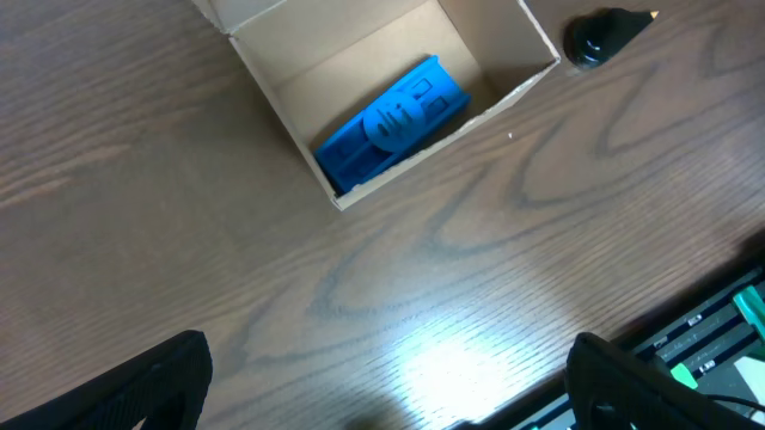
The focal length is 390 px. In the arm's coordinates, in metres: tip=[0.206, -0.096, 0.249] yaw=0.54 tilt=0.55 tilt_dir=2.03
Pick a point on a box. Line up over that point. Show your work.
Box: pixel (328, 49)
Where the gripper would land: (368, 279)
Offset right in the picture ≈ -0.041 m
Offset up in the picture ≈ 0.214 m
Picture right, in the arm's axes = (cos(yaw), sin(yaw)) = (cos(0.54), sin(0.54)) = (0.858, 0.514)
Picture up, in the arm's axes = (-sin(yaw), cos(yaw)) = (-0.514, 0.858)
Move = offset right × picture right + offset up × picture up = -0.041 × (0.858, 0.514) + 0.214 × (-0.514, 0.858) = (-0.145, 0.163) m
Goal = tip + move = (0.206, -0.096) + (-0.145, 0.163) = (0.061, 0.067) m
Length of the move = √((-0.145)² + 0.163²) = 0.218 m
Lined up before the move (within 0.02 m)? 0.218 ≥ 0.02, so no
